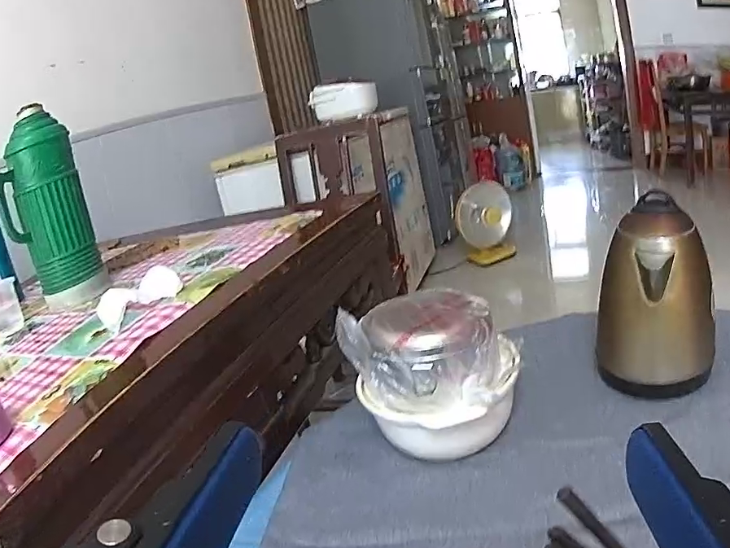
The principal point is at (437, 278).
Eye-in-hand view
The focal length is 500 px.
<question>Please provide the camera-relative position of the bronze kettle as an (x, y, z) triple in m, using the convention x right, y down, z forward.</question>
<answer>(0.232, 0.010, 0.495)</answer>
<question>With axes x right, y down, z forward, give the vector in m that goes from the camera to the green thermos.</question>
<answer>(-0.574, -0.119, 0.576)</answer>
